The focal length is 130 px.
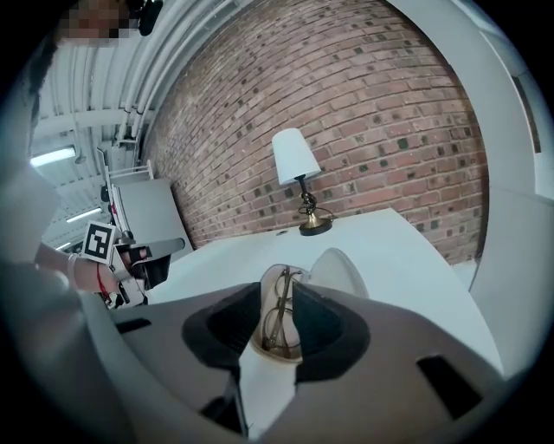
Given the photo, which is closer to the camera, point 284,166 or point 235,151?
point 284,166

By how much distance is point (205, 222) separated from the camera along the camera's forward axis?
1.03 metres

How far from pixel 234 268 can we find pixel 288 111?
2.239 ft

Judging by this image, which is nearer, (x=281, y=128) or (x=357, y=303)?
(x=357, y=303)

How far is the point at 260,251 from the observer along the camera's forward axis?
0.48 m

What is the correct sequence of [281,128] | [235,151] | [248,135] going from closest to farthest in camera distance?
[281,128], [248,135], [235,151]

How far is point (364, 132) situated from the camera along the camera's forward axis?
38.9cm

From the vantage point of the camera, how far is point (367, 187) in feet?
1.48

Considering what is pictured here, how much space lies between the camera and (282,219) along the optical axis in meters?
0.68

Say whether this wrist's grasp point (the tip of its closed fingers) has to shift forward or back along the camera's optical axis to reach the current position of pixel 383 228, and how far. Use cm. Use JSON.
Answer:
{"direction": "forward", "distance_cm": 20.2}

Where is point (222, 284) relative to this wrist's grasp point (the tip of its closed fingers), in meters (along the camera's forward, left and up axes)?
(0.227, 0.146, -0.126)

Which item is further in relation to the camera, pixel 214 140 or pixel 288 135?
pixel 214 140

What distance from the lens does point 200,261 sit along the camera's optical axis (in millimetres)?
603

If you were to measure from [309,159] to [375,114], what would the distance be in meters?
0.34

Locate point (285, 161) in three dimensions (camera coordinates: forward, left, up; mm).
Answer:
(410, -27, 195)

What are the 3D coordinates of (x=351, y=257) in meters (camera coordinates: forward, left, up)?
(0.259, -0.162, -0.080)

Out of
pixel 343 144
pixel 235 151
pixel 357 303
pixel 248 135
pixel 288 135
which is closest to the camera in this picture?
pixel 357 303

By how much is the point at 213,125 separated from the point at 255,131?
0.36 m

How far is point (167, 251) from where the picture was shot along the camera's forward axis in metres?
0.20

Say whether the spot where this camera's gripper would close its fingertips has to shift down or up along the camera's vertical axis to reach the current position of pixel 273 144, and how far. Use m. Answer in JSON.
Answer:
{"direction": "up", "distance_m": 0.327}

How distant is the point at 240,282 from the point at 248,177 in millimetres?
553

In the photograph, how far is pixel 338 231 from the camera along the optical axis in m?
0.41

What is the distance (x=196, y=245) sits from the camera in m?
1.26

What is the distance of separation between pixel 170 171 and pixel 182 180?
30.3 cm

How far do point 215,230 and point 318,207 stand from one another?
80.4 cm

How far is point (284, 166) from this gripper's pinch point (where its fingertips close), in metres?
0.39

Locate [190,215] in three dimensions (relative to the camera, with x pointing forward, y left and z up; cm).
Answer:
(112.9, 84.2, 5.0)
